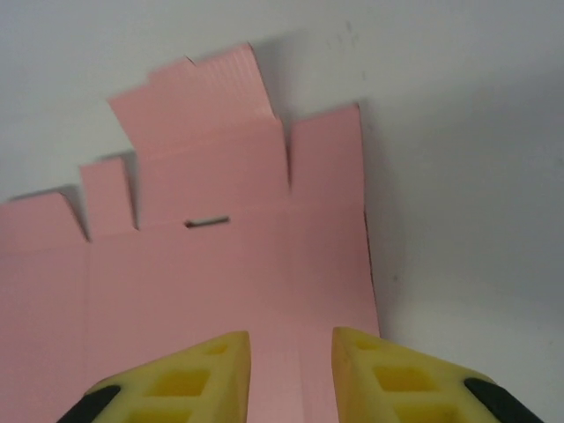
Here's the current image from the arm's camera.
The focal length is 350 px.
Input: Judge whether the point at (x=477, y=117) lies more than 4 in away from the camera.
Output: yes
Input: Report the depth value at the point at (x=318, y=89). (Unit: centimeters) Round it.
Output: approximately 18 cm
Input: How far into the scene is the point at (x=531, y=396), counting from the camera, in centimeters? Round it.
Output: approximately 13 cm
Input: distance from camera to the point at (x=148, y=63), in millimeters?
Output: approximately 221 mm
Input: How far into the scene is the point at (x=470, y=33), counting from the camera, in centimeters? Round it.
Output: approximately 16 cm
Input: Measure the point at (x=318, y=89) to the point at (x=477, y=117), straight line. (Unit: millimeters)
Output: approximately 77 mm
